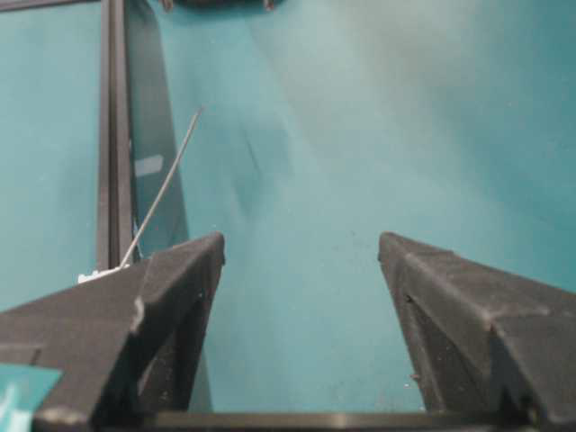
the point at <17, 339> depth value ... 77 millimeters
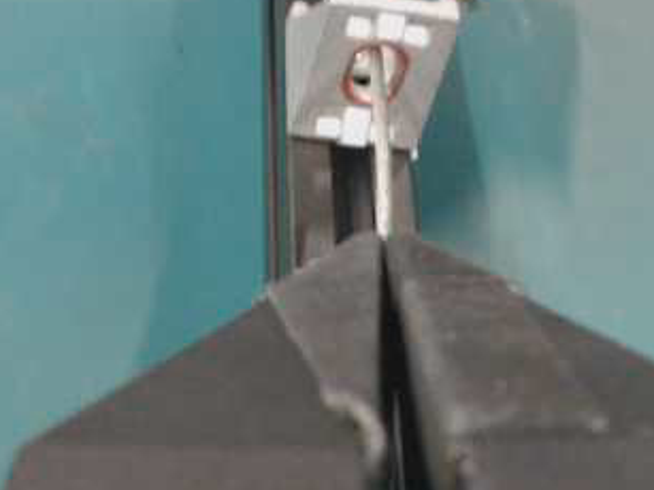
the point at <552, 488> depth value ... 81 millimeters
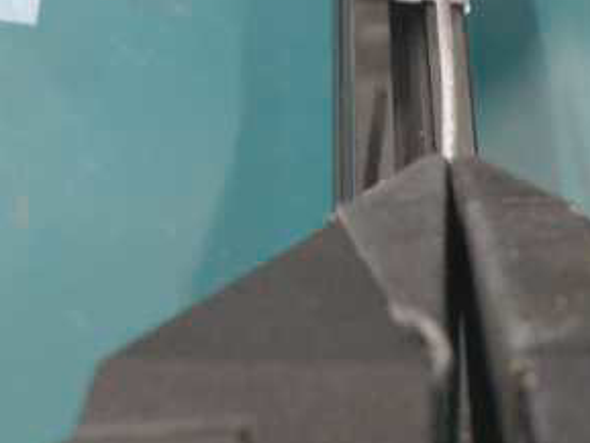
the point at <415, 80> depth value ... 209 millimeters
